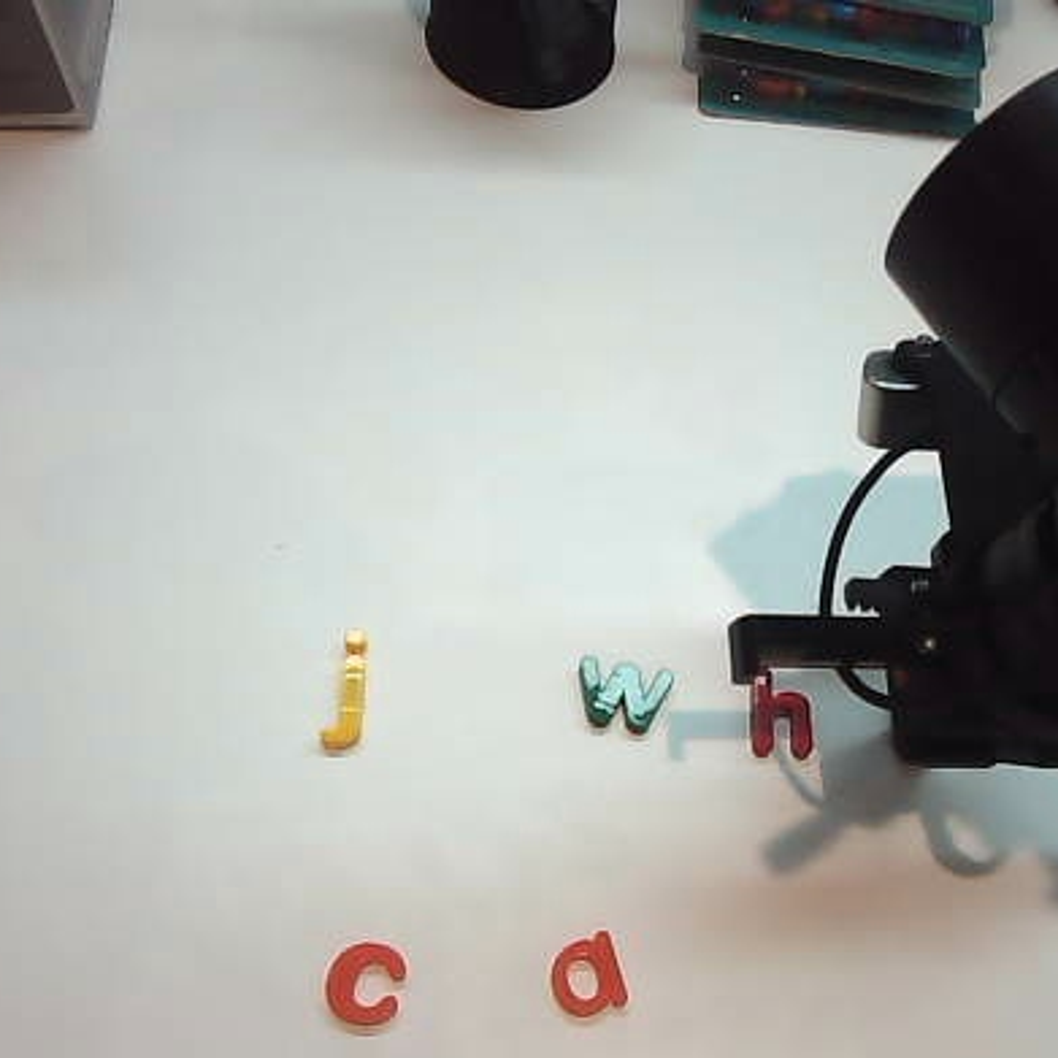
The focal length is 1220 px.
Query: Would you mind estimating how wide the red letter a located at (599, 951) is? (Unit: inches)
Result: 0.8 inches.
